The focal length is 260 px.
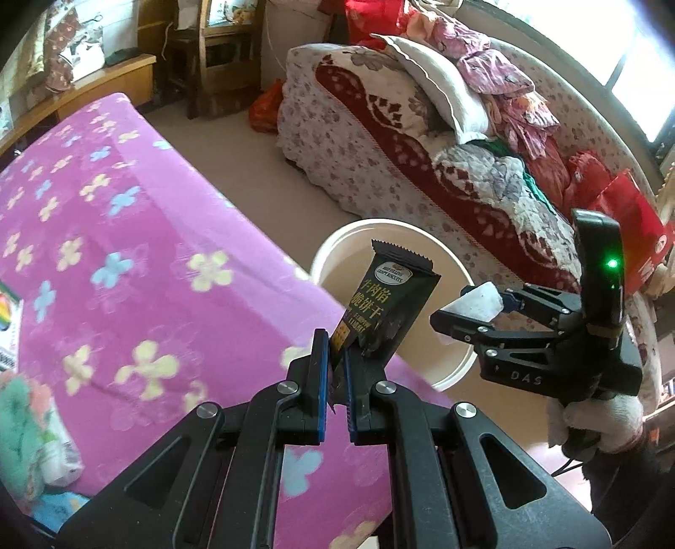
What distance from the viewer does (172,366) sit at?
0.147 meters

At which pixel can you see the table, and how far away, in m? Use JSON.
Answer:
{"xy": [127, 296], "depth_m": 0.160}

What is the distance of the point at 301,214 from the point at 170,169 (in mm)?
623

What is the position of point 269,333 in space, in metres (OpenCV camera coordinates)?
(-0.047, 0.041, 0.180)

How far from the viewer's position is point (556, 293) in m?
0.178

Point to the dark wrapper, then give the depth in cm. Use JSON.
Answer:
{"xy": [388, 304], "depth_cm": 10.7}

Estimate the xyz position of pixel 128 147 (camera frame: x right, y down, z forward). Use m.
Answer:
(-0.290, -0.182, 0.246)

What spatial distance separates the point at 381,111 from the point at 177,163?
0.510 metres

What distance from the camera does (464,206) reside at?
0.531 m

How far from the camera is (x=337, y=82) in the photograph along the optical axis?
1.785 ft

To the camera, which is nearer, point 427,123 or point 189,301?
point 189,301

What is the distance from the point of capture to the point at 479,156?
0.555m

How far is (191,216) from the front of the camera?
0.704ft

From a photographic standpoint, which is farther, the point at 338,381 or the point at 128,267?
the point at 128,267

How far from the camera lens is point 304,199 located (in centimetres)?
89.1

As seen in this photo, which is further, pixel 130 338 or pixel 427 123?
pixel 427 123

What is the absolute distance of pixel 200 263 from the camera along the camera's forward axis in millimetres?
193

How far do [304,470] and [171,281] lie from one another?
0.561 feet

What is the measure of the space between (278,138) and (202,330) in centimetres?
94.9
